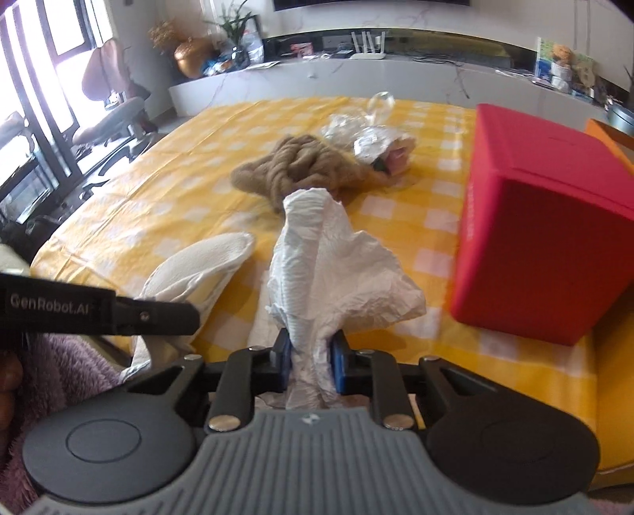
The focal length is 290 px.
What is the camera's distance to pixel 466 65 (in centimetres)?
122.0

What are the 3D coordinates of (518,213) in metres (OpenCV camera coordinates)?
(0.099, -0.026, 0.117)

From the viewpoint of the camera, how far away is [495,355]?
0.168m

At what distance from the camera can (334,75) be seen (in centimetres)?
149.7

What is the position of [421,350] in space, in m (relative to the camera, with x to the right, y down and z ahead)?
(0.070, 0.055, 0.182)

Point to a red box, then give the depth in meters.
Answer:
[542,245], 0.122 meters

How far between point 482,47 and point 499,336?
189.0 cm

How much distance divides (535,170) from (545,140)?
0.051m

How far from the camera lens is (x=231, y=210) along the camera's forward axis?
0.316m

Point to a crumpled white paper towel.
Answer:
(337, 270)

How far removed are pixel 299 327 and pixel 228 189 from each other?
278 mm

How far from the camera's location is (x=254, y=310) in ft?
0.730

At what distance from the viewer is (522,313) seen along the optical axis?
0.159 meters

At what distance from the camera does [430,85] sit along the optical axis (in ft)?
4.324

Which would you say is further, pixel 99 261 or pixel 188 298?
pixel 99 261

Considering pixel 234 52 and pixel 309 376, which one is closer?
pixel 309 376

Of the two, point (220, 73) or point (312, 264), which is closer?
point (312, 264)

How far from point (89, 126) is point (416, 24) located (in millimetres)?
1969

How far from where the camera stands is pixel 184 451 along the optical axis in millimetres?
45
